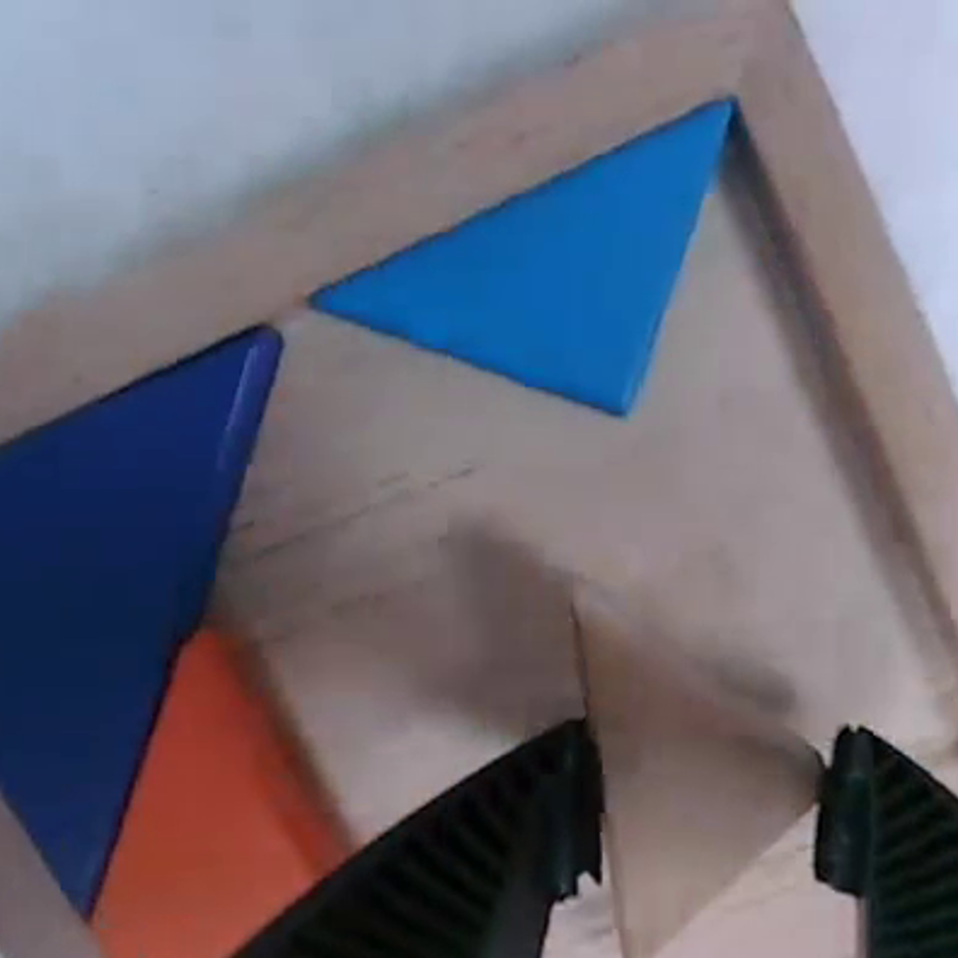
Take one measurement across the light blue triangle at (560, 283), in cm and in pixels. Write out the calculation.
Real size ≈ 2.8 cm
Endpoints: (519, 197), (623, 415)
Size in pixels = √((623 − 519)² + (415 − 197)²) = 242 px
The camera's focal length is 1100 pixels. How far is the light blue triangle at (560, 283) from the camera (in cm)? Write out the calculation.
Distance = focal length × real size ÷ size in pixels = 1100 × 2.8 ÷ 242 = 12.7 cm
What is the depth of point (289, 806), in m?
0.134
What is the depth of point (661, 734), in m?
0.125
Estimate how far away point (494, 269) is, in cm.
12.7
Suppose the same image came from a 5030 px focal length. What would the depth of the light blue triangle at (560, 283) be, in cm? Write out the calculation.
Distance = focal length × real size ÷ size in pixels = 5030 × 2.8 ÷ 242 = 58.2 cm
